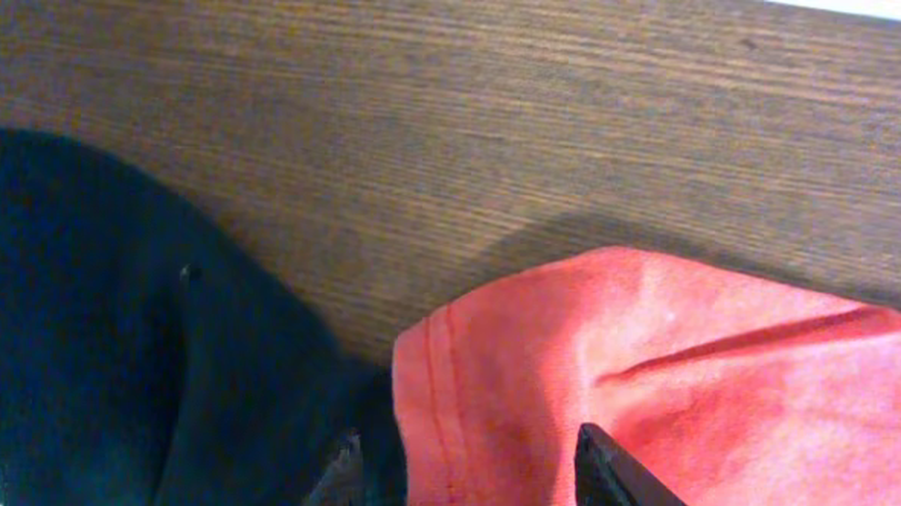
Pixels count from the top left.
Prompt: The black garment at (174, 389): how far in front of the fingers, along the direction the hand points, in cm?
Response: 1.6 cm

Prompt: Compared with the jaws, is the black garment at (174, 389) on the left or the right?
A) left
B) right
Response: A)

